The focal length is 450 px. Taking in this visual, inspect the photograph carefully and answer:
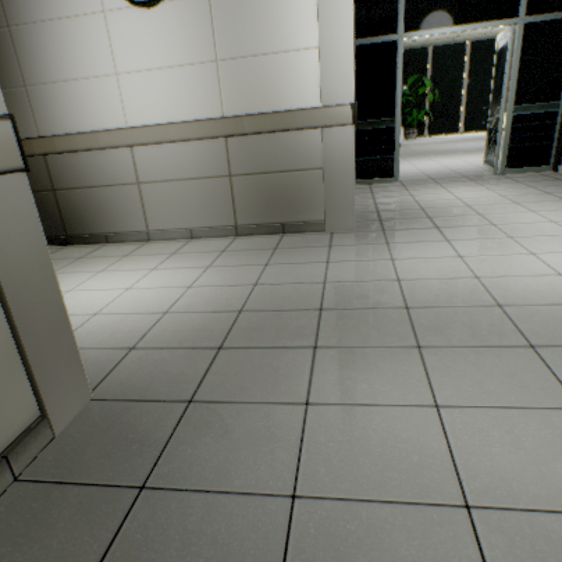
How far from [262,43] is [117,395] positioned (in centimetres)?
352

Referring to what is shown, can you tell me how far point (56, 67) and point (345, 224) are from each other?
10.5ft

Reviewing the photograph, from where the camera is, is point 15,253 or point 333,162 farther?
point 333,162

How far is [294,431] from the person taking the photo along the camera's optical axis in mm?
1602

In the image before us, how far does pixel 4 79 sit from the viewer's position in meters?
4.64

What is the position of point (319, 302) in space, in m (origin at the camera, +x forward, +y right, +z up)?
(2.82, 0.24, -0.15)

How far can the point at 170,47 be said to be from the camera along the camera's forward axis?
435 cm

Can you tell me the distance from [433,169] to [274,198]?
5.34 meters

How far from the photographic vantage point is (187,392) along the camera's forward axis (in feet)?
6.28

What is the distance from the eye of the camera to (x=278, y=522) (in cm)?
121

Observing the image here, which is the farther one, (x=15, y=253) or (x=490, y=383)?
(x=490, y=383)

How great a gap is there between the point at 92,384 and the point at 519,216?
4275 mm

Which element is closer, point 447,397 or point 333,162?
point 447,397

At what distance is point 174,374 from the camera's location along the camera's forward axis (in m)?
2.08

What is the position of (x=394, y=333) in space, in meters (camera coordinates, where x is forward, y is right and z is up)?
(2.33, 0.59, -0.28)

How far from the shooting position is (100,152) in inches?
187

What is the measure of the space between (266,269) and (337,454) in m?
2.26

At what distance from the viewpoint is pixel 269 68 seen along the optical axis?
14.1 ft

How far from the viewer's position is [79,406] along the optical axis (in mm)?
1833

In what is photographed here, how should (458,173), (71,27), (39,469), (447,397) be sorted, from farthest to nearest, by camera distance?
(458,173)
(71,27)
(447,397)
(39,469)

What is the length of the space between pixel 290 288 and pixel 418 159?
8.93m

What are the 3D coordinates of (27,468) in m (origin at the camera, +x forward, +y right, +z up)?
(1.50, -0.92, -0.68)

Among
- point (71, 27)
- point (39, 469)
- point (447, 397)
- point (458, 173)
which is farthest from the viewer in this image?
point (458, 173)
